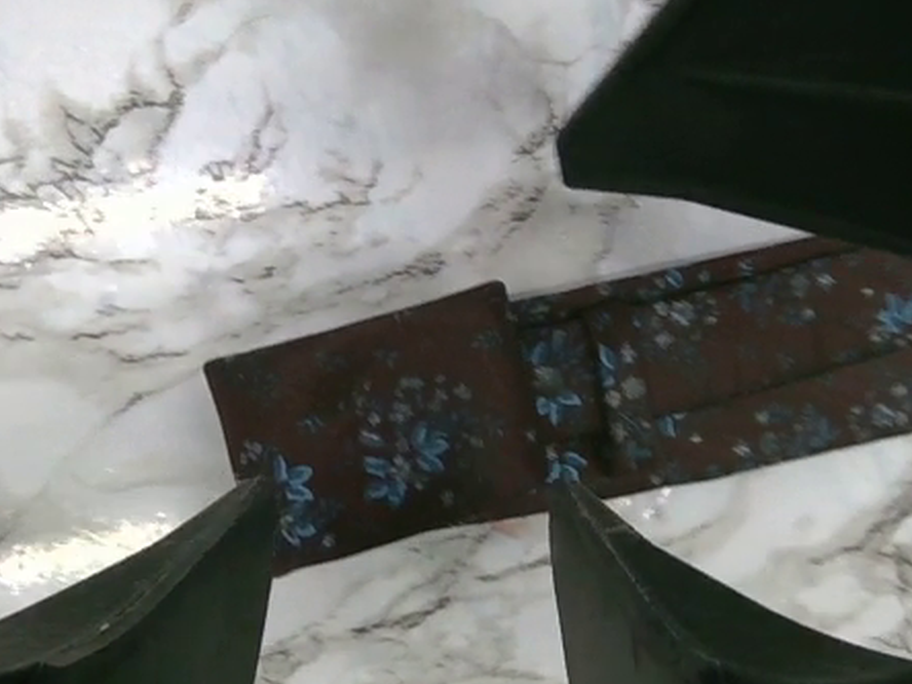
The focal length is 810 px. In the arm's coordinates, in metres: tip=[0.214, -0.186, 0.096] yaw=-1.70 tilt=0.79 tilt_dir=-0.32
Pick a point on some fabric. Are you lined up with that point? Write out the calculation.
Fabric: pixel (430, 415)
Where the gripper would land, going straight down: (387, 468)
Offset right in the image ~ 0.009 m
Offset up in the image ~ 0.012 m
Image right, in the arm's axes = (cos(yaw), sin(yaw)) = (cos(-1.70), sin(-1.70)) = (-0.129, -0.992)
Image up, in the arm's axes = (-sin(yaw), cos(yaw)) = (0.992, -0.129)
Move = offset right * image right + offset up * image up = 0.009 * (-0.129, -0.992) + 0.012 * (0.992, -0.129) = (0.011, -0.010) m
Goal = tip + move = (0.214, -0.186) + (0.011, -0.010) = (0.225, -0.196) m
Distance to move = sqrt(0.011**2 + (-0.010)**2) = 0.015 m
Lined up (within 0.02 m)? 0.015 < 0.02, so yes
